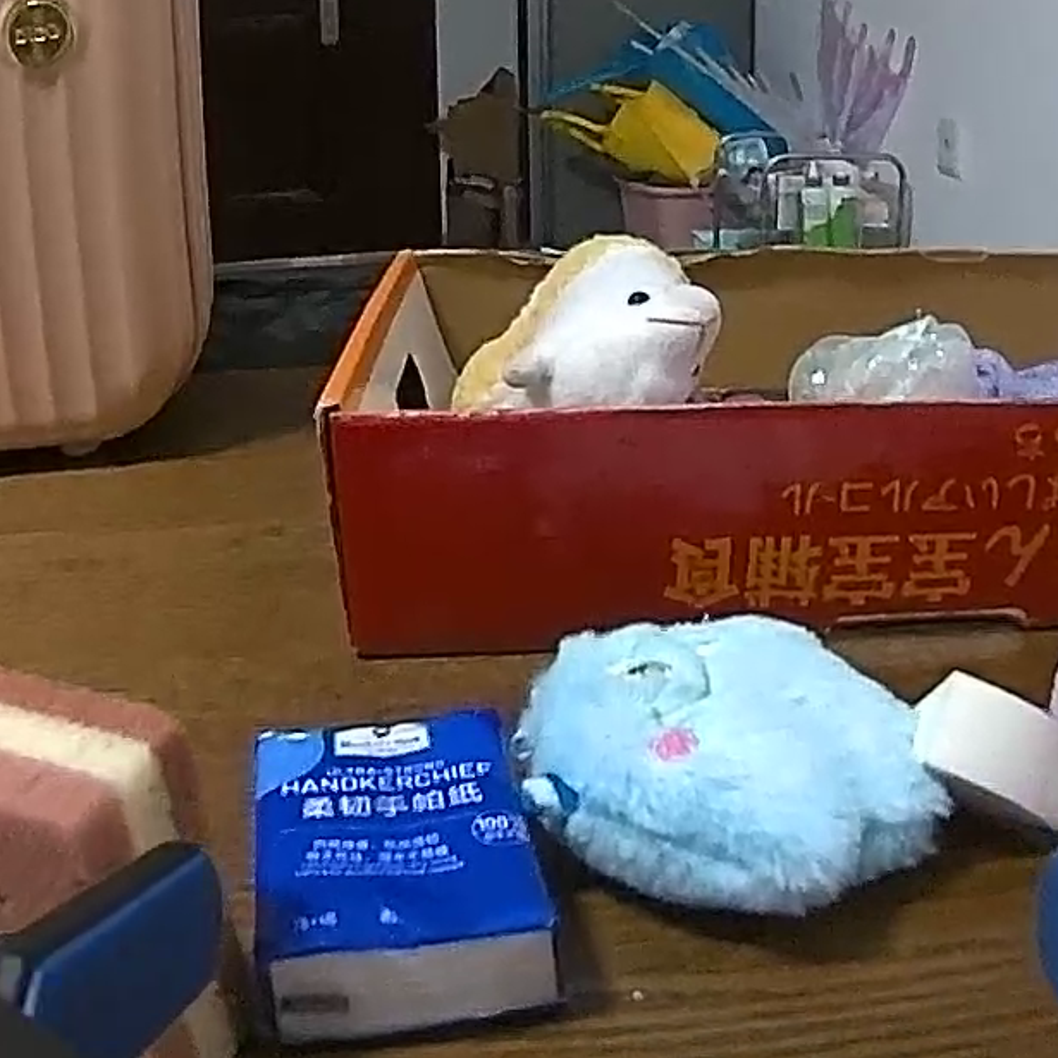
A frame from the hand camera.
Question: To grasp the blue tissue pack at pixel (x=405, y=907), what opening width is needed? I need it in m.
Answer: 0.051 metres

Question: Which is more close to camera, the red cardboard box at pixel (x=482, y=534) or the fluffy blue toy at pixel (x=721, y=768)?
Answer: the fluffy blue toy

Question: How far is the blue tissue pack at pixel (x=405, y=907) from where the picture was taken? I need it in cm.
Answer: 21.5 centimetres

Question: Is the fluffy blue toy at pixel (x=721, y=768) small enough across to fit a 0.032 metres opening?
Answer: nope

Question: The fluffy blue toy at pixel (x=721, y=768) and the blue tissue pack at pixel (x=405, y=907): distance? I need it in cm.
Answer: 6.4 centimetres

